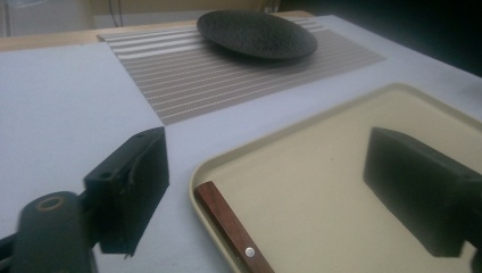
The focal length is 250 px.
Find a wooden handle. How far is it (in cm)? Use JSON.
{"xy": [208, 196], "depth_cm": 18.2}
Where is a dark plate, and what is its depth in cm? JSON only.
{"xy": [259, 35], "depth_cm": 44.2}
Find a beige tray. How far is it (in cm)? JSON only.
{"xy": [322, 228], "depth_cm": 19.3}
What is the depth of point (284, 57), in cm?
38.0
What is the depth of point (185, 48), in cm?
38.8
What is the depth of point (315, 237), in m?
0.186
